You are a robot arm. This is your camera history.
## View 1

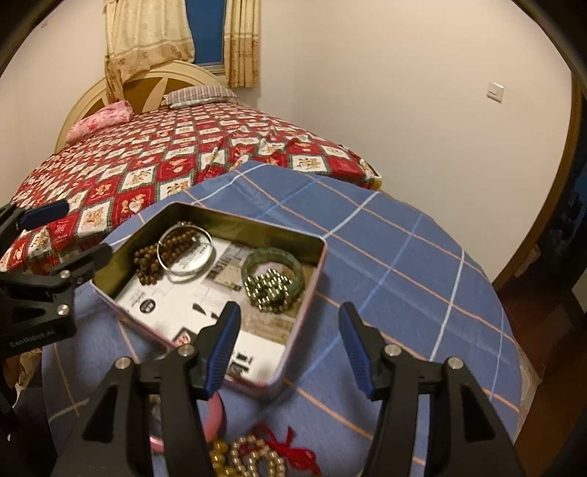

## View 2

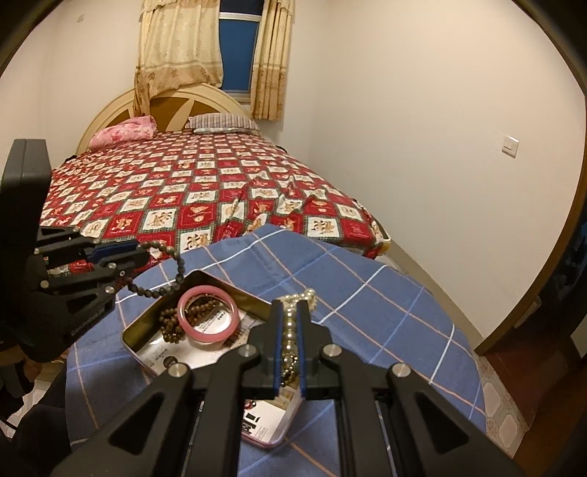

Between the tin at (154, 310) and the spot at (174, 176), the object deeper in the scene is the spot at (174, 176).
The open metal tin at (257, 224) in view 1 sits 9.2 inches from the camera.
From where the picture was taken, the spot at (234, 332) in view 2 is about 10.8 inches away.
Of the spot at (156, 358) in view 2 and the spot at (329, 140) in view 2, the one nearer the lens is the spot at (156, 358) in view 2.
